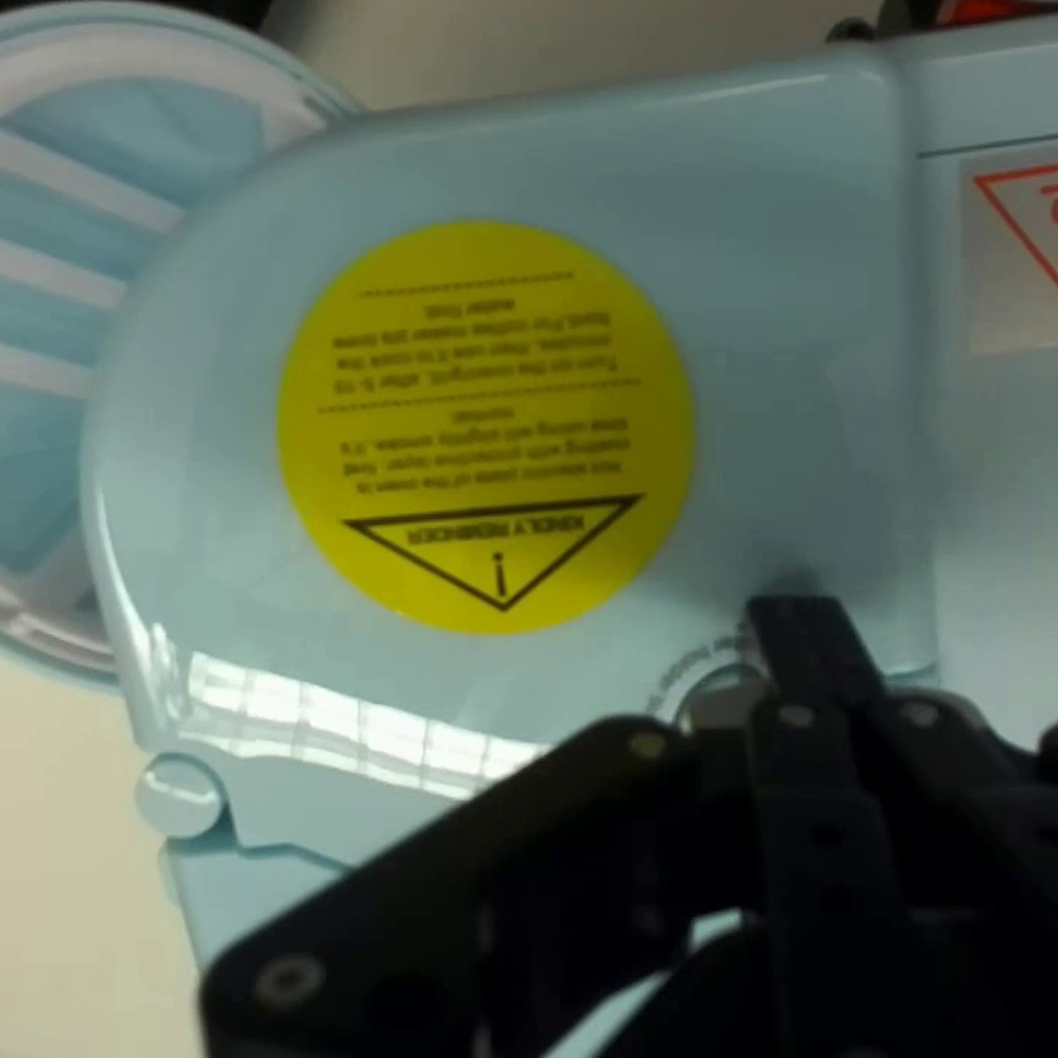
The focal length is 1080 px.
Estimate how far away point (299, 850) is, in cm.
18.7
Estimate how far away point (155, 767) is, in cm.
18.3
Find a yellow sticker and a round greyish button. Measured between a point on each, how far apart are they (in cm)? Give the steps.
Yellow sticker: pixel (490, 428), depth: about 16.4 cm
Round greyish button: pixel (717, 697), depth: about 17.4 cm
Gap across the image: about 5.6 cm
Depth gap = 17.4 - 16.4 = 1.0 cm
Straight-line distance = sqrt(gap across the image^2 + depth gap^2) = sqrt(5.6^2 + 1.0^2) = 5.7 cm
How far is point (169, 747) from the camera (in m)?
0.181
